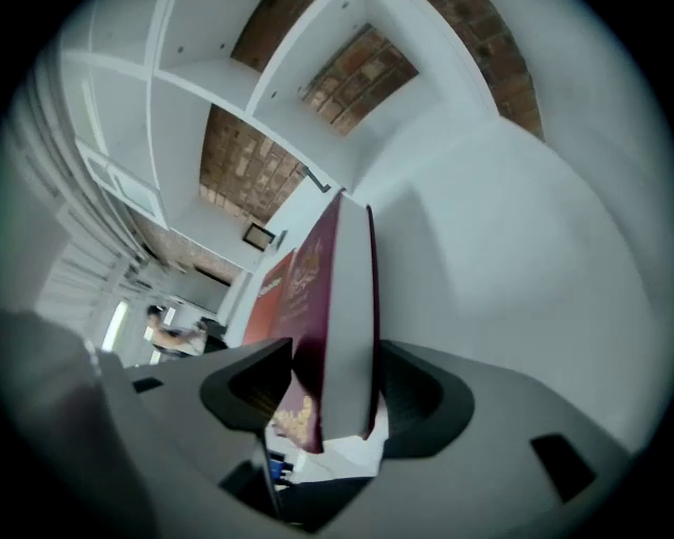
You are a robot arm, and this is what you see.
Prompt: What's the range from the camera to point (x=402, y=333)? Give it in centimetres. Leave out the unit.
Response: 11.9

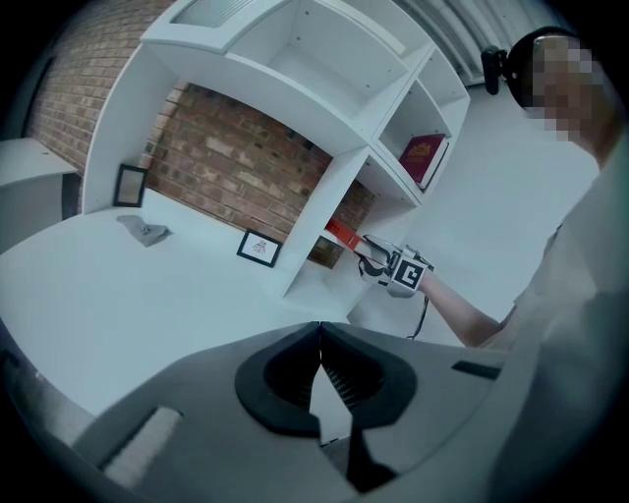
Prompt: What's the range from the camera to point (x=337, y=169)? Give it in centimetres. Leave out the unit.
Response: 42.6

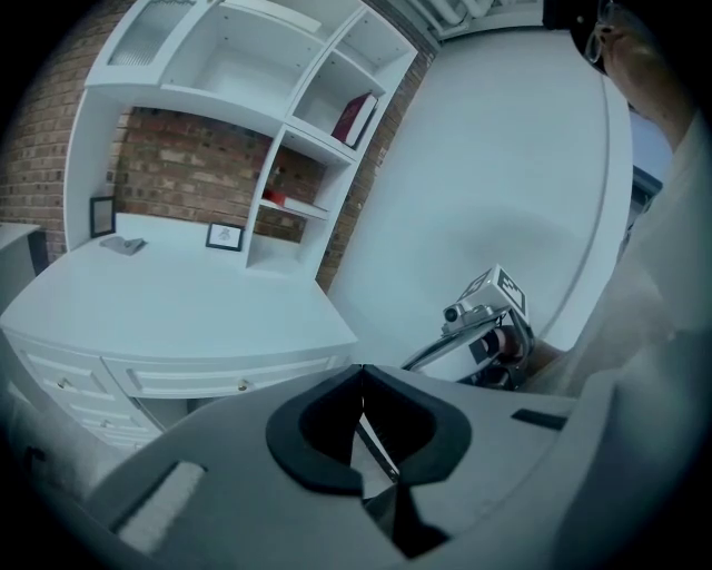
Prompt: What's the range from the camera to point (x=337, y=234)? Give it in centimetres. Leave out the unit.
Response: 101.0

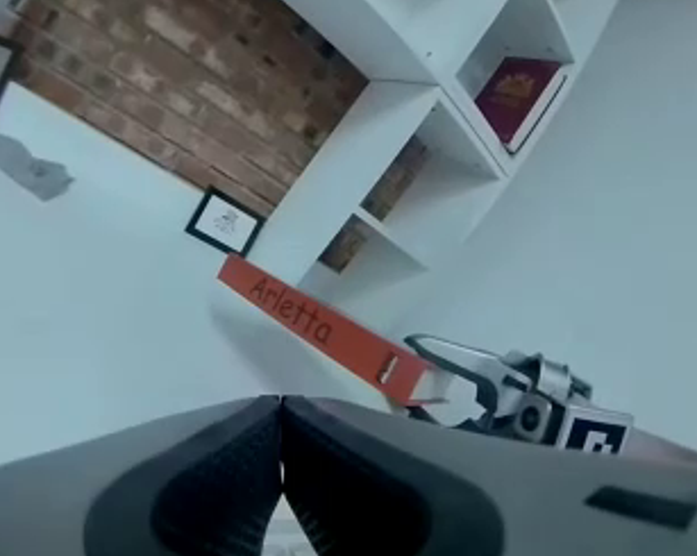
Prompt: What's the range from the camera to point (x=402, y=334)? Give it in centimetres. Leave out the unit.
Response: 117.6

